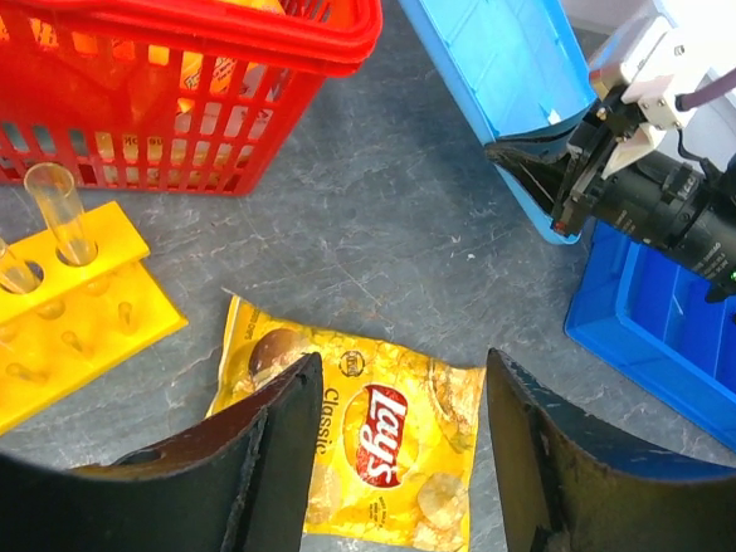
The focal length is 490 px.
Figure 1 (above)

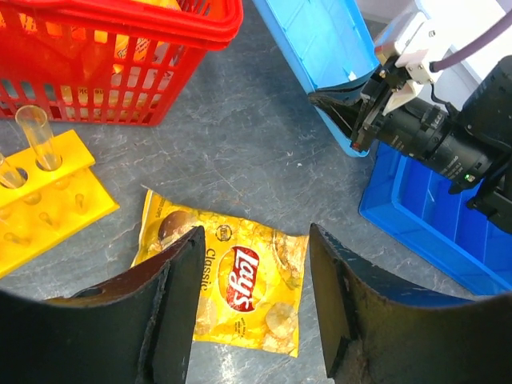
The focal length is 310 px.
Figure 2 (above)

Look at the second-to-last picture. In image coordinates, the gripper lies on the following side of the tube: right.
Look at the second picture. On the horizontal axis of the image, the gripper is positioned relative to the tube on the right.
